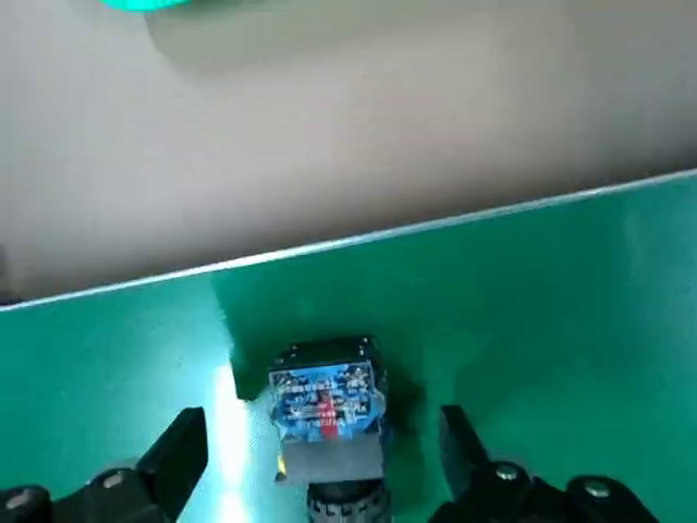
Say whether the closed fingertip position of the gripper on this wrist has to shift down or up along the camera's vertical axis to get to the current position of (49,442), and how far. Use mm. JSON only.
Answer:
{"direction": "down", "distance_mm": 20}

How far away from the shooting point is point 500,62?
0.202 m

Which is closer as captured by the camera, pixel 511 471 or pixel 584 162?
pixel 511 471

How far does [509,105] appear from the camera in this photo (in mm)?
203

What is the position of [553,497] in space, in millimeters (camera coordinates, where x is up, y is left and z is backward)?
(-54, -47, -96)

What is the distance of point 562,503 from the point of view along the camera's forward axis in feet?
0.308

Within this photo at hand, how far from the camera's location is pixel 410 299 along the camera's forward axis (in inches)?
5.91

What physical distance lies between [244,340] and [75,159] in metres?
0.159

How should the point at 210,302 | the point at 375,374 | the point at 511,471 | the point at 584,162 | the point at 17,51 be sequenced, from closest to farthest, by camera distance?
the point at 511,471 < the point at 375,374 < the point at 210,302 < the point at 584,162 < the point at 17,51

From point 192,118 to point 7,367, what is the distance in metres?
0.142

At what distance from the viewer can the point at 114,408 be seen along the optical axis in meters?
0.169

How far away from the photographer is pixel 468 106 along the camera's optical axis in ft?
0.674

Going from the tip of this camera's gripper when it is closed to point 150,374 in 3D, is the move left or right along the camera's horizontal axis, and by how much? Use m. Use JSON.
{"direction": "left", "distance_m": 0.070}

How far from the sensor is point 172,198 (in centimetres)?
22.8

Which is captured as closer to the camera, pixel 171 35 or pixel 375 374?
pixel 375 374

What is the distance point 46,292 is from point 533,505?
0.879ft

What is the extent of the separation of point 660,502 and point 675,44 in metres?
0.194

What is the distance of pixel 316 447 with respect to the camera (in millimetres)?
132

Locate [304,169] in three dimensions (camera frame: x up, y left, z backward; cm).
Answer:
(4.9, 2.4, -21.8)

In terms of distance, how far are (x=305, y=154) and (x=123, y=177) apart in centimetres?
10.2

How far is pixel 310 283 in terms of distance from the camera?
0.153m

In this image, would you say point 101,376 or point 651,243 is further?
point 101,376

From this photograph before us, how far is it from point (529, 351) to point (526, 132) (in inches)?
4.42

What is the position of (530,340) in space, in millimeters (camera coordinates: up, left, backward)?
(-27, -63, -147)

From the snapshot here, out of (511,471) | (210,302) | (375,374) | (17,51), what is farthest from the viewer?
(17,51)

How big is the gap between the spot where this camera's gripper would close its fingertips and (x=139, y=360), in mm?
76

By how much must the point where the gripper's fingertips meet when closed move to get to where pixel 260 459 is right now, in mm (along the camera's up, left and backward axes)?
(-22, 26, -8)
